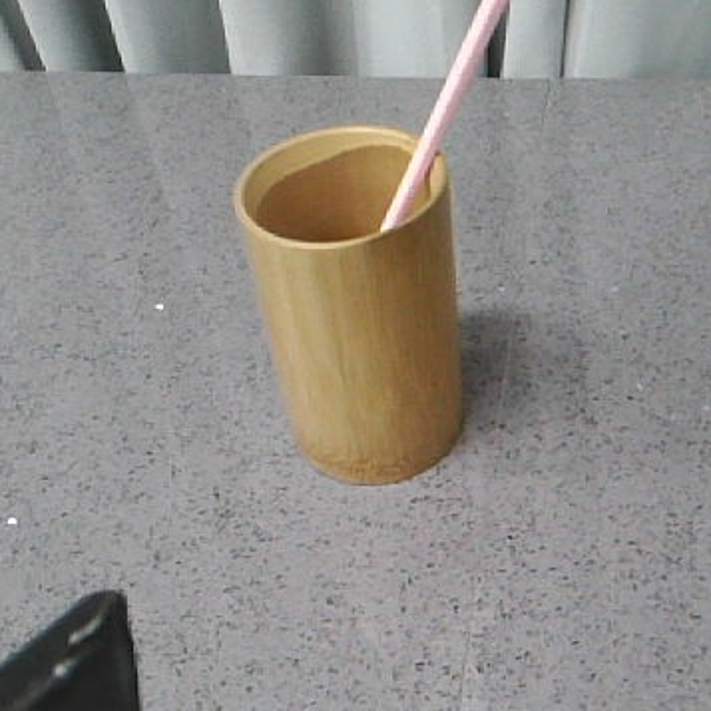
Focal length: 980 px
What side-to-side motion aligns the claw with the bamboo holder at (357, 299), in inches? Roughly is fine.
Probably 1 in left.
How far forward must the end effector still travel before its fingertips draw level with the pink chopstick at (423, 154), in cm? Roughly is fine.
Estimated 27 cm.
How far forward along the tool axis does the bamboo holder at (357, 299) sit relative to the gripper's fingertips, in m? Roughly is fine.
About 0.24 m, forward only.
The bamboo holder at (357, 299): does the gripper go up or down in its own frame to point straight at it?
Move down.
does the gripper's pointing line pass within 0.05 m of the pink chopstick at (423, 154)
Yes.
